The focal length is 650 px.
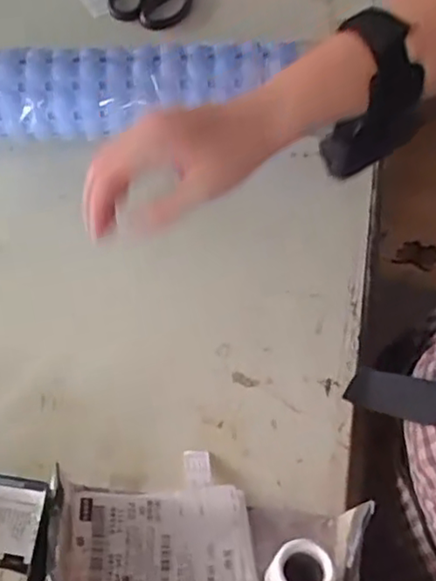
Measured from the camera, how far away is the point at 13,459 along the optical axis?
20.56 inches

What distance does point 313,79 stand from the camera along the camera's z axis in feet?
1.486

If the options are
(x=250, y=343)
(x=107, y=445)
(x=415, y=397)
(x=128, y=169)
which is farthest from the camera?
(x=250, y=343)

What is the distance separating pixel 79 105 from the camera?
681 millimetres

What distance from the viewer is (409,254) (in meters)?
1.401

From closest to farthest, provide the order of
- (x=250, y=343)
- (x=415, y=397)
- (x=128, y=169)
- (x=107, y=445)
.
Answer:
1. (x=128, y=169)
2. (x=415, y=397)
3. (x=107, y=445)
4. (x=250, y=343)

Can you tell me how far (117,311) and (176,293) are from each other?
57 mm

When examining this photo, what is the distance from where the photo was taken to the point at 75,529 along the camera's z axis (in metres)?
0.484

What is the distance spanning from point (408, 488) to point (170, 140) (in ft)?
1.061

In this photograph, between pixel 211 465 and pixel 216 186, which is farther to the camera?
pixel 211 465

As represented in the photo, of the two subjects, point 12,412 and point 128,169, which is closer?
point 128,169

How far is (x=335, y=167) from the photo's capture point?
0.508m

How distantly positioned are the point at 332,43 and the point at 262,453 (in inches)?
12.16

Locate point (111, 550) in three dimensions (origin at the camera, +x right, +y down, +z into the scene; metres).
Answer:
(-0.082, 0.202, 0.479)

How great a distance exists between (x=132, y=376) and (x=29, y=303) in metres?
0.120

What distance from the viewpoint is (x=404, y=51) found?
1.485 feet

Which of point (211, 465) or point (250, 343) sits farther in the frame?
point (250, 343)

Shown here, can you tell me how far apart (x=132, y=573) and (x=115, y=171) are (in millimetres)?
294

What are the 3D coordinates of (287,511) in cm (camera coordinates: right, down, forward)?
(5.5, 17.8, 51.5)

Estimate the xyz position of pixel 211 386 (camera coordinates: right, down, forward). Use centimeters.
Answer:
(-0.7, 8.7, 58.1)

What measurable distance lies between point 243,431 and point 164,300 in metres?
0.141

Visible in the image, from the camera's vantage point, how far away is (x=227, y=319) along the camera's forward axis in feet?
1.998

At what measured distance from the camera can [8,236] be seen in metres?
0.651
